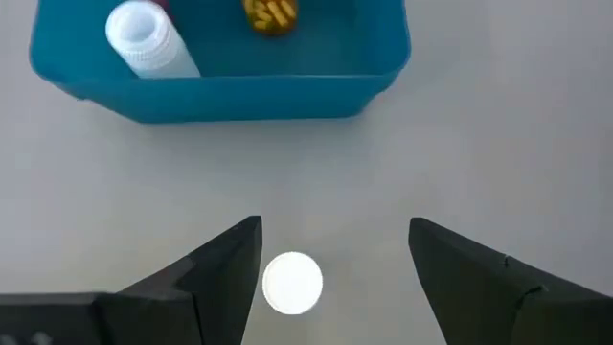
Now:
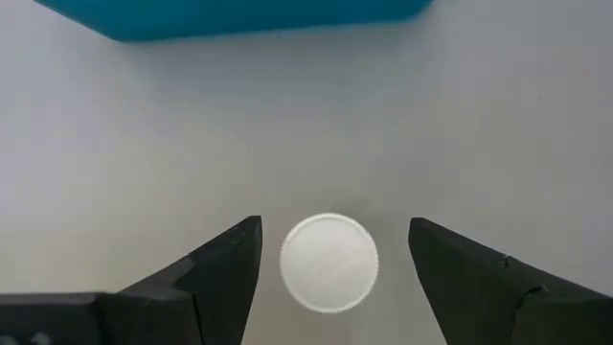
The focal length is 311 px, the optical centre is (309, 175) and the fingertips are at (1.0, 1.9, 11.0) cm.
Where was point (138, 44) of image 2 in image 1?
[155, 126]
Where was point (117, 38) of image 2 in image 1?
[141, 121]
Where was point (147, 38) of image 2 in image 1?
[166, 121]
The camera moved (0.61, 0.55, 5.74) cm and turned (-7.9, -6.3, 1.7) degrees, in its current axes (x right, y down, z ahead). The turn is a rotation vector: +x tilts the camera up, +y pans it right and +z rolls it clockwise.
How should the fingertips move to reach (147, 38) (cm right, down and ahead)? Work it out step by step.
Same point in image 1: (166, 121)
Lens distortion: small
Without the rotation = (166, 121) rotated by (7.9, 6.3, -1.7) degrees = (200, 83)
Shift in x = 200 − 147 = 53 px
Pixels from centre = 200 − 309 = -109 px
Depth = (focal length × move right − pixels from centre × move ahead) / shift = (311 × 0.61 − (-109) × 5.74) / 53 = (189.71 − (-625.66)) / 53 = 815.37 / 53 = 15.4 cm
Right of the camera = (x − centre x) × depth / focal length = (147 − 309) × 15.4 / 311 = -8.0 cm
Down from the camera = (y − centre y) × depth / focal length = (38 − 175) × 15.4 / 311 = -6.8 cm
From the fingertips = (right, down, depth) − fingertips = (-8.0, -6.8, 15.4) − (1.0, 1.9, 11.0) = (-9.0, -8.7, 4.4) cm
Would the fingertips close on that exact spot? no
